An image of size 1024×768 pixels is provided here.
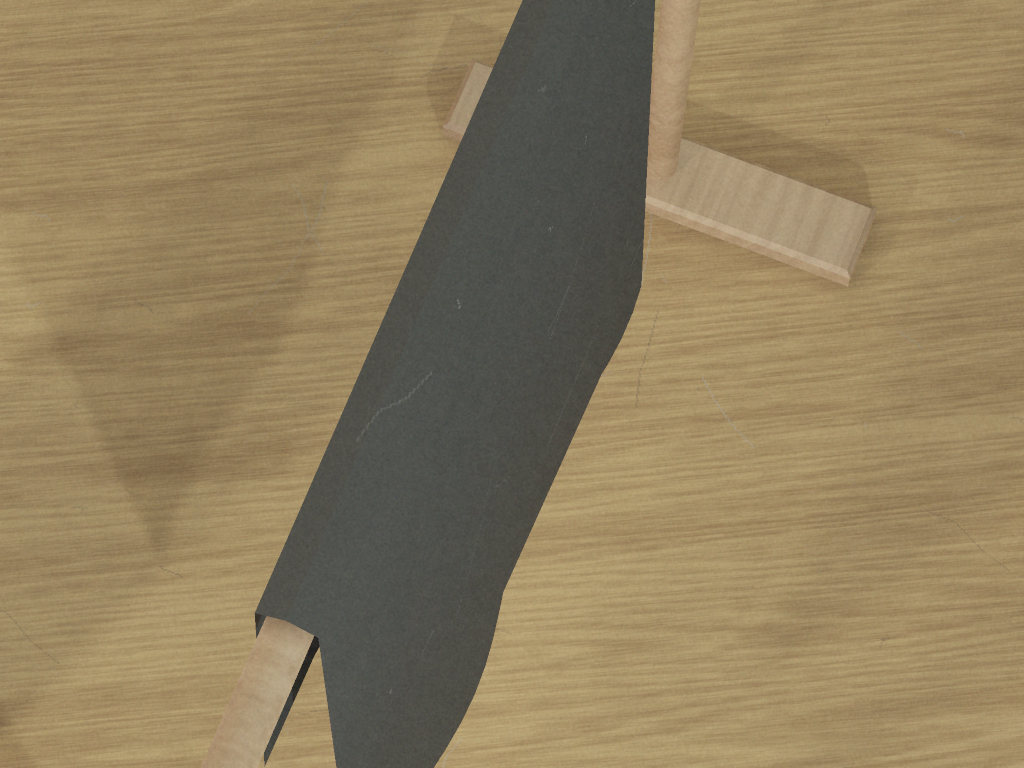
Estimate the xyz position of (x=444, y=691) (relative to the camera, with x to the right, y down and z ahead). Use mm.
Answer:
(-21, 96, 1240)

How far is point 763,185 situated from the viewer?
57.07 inches

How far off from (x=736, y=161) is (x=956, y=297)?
3.73 inches

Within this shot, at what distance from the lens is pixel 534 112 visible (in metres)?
1.022

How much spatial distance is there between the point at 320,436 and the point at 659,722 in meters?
0.161

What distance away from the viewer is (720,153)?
1.454 m

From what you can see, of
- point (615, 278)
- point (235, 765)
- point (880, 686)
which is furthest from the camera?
point (880, 686)

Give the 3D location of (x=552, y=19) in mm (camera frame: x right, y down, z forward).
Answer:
(11, -95, 1028)

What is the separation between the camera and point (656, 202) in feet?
4.749

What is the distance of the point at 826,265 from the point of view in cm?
144.0

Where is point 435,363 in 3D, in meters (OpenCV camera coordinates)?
(-0.019, -0.005, 0.999)

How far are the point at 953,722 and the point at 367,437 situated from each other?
0.462m

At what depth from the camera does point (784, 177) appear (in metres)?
1.451

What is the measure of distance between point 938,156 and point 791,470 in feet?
0.446

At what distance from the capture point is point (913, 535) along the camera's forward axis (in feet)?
4.651

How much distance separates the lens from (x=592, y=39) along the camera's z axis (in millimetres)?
1057

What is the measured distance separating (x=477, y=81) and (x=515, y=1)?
1.68 inches

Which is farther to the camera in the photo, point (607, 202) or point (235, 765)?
point (607, 202)

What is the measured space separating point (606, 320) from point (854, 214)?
0.184m

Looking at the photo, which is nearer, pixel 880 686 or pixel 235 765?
pixel 235 765

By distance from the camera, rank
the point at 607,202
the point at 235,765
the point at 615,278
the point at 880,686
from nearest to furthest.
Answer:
the point at 235,765 → the point at 607,202 → the point at 615,278 → the point at 880,686

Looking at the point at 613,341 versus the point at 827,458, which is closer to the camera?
the point at 613,341

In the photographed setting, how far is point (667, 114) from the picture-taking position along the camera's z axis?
1.392 metres
